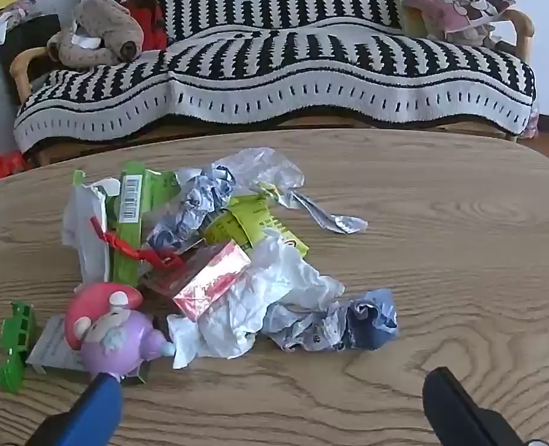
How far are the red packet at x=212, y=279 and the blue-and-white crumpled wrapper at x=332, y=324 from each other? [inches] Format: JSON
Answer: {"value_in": 3.2}
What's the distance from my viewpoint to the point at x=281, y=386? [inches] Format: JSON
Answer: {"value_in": 8.6}
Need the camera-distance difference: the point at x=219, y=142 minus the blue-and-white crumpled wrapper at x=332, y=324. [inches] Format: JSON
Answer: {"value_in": 11.7}
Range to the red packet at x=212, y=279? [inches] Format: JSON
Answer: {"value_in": 8.8}
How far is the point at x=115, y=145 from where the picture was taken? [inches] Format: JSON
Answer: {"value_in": 40.5}
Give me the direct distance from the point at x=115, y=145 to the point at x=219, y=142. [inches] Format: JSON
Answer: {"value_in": 25.9}
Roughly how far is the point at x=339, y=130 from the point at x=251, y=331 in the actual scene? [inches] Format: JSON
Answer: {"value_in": 14.8}
